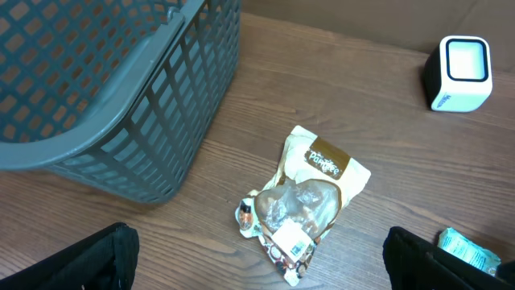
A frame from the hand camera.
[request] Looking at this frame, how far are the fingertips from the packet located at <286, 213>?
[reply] Roughly 30.2cm.
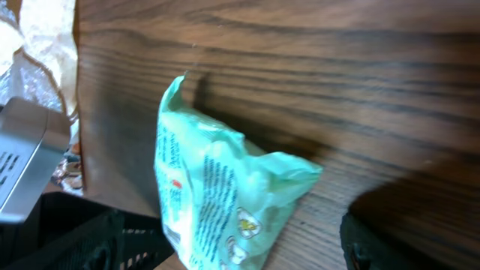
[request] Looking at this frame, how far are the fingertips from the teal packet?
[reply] Roughly 1.4cm.
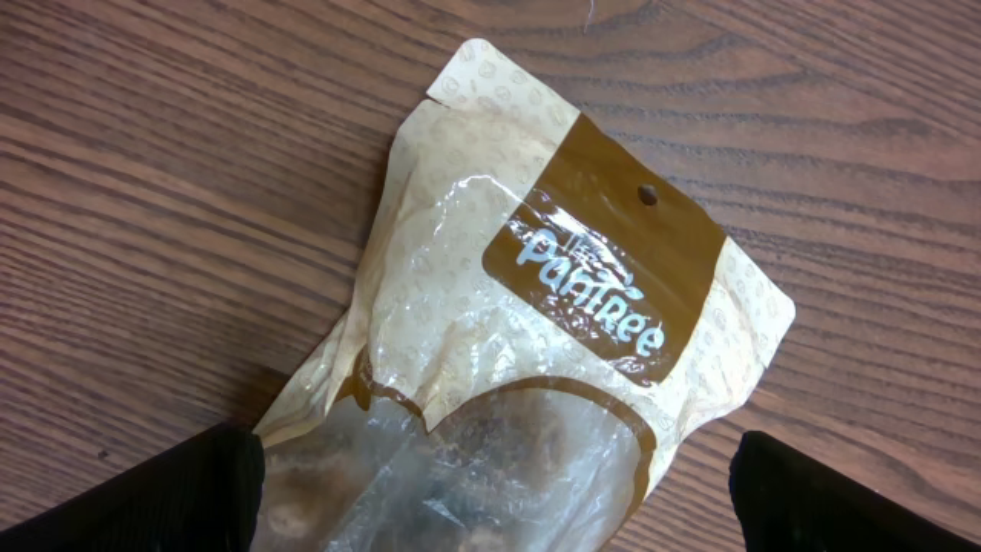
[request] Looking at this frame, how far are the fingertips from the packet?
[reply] Roughly 6.4cm.
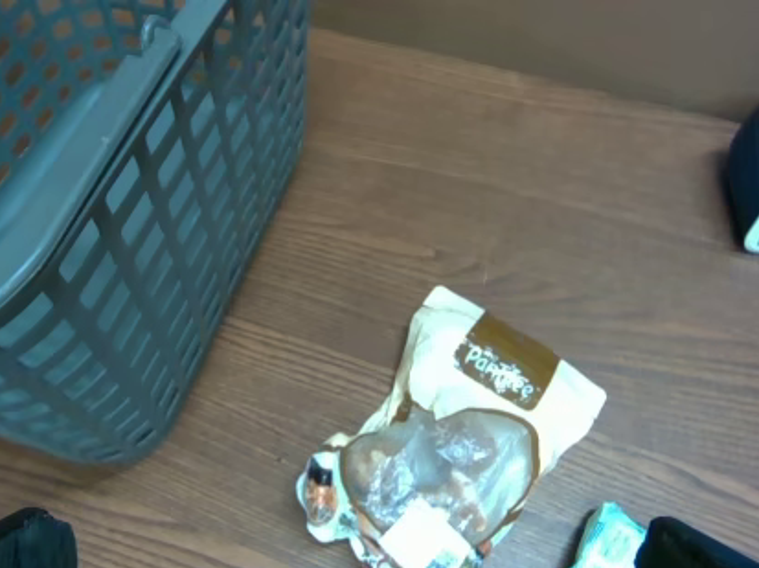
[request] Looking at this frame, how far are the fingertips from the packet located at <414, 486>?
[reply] Roughly 30.3cm.
